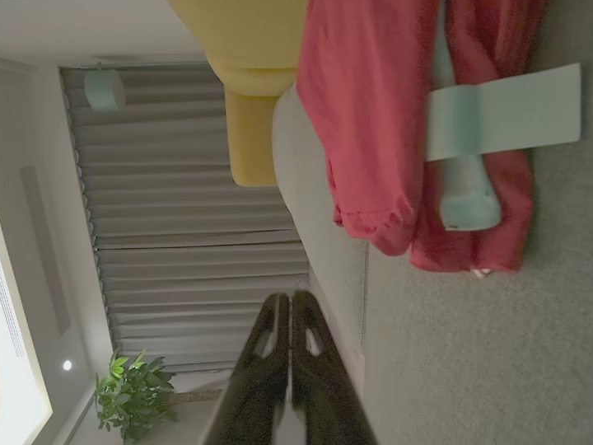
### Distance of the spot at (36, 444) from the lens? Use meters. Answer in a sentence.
Seen from the camera, the spot at (36, 444) lies at a depth of 2.96 m.

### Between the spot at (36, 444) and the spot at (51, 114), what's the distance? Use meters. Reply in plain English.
Straight-line distance, the spot at (36, 444) to the spot at (51, 114): 2.71 m.

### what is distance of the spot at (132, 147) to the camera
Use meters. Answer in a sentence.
Relative to the camera, the spot at (132, 147) sits at a depth of 3.62 m.

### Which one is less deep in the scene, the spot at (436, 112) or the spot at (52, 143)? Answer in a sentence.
Looking at the spot at (436, 112) and the spot at (52, 143), what sits nearer the lens is the spot at (436, 112).

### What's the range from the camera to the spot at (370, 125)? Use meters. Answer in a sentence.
From the viewpoint of this photo, the spot at (370, 125) is 0.20 m away.

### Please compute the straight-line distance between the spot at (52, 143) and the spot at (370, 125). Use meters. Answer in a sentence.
In the real scene, the spot at (52, 143) and the spot at (370, 125) are separated by 3.99 m, point to point.

